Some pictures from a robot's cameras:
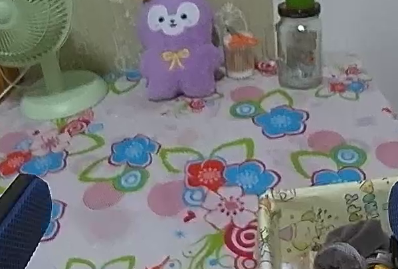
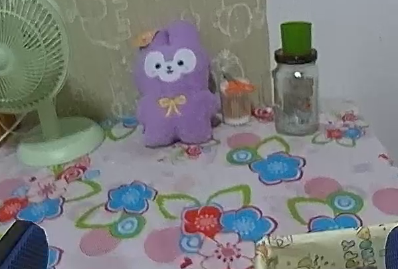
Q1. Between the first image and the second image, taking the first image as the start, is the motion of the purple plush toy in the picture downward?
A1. yes

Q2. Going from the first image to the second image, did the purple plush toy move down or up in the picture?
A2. down

